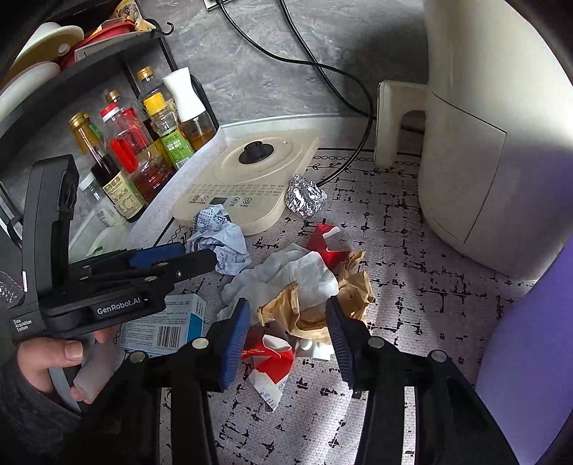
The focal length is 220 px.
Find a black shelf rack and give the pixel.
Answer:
[82, 75]

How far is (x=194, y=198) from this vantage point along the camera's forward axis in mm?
286

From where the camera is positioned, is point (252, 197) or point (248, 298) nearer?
point (248, 298)

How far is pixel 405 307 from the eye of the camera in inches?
6.32

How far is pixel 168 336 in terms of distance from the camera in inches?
6.70

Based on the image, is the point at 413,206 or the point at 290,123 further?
the point at 290,123

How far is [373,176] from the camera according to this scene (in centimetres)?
27.1

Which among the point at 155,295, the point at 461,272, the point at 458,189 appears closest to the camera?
the point at 155,295

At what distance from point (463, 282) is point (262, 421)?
0.696 feet

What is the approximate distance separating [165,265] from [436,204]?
230 millimetres

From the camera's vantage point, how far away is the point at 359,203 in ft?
0.803

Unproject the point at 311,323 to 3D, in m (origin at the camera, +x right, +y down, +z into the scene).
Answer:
(0.017, 0.054, 0.143)

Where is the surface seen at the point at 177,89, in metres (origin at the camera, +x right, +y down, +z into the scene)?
(-0.188, -0.269, 0.273)

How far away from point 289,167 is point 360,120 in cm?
15.0

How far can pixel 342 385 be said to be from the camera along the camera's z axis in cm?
13.7

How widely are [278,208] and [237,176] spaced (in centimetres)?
10.0

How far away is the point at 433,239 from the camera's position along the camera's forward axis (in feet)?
0.630

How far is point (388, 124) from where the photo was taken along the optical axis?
0.643ft
